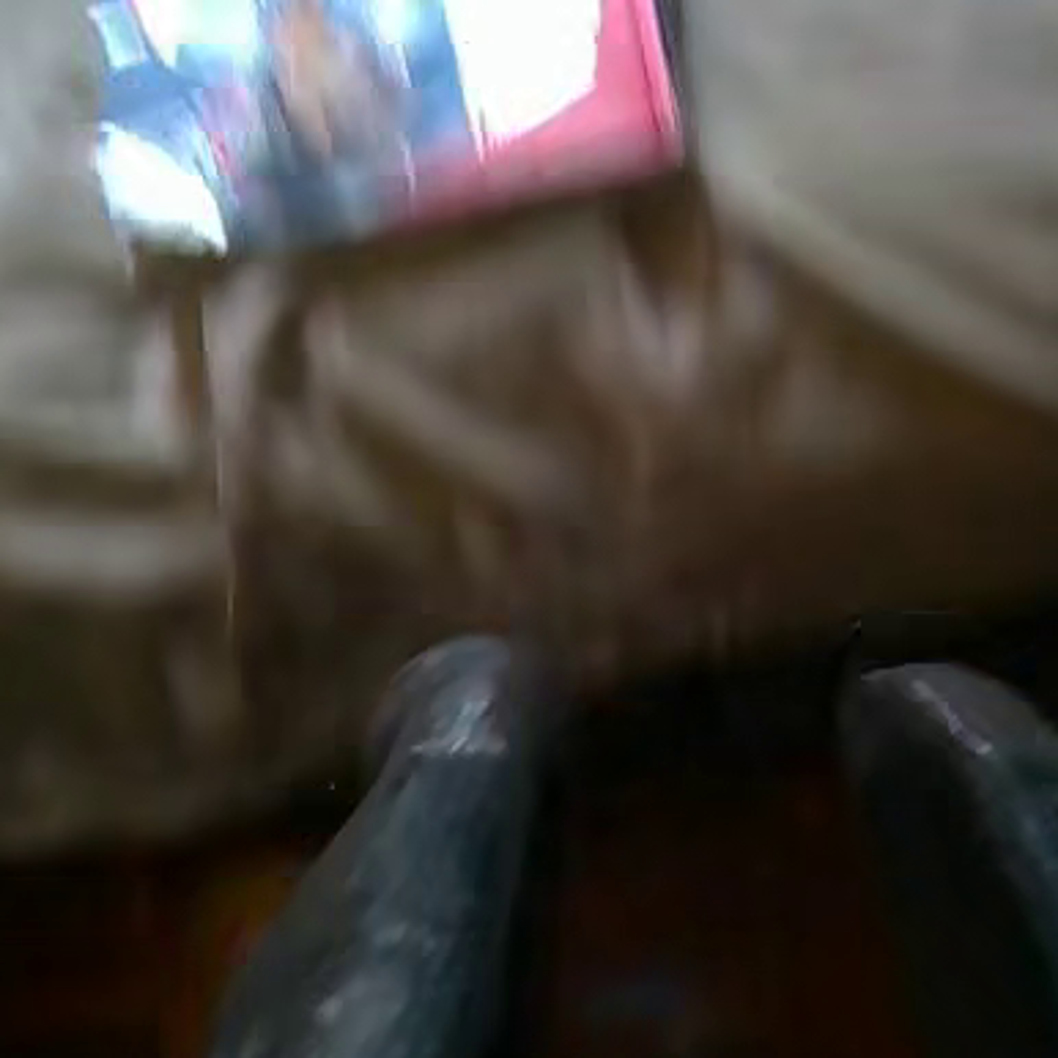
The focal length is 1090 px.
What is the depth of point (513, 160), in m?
0.30
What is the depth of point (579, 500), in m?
0.33
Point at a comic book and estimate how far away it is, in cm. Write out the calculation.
Pixel: (267, 124)
Edge pixels: (100, 126), (678, 126)
Span in the image = 678 − 100 = 578 px
Physical span ≈ 16.7 cm
Distance from the camera = focal length × physical span / span in the image = 1090 × 16.7 / 578 = 31.5 cm
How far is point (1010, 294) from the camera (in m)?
0.30
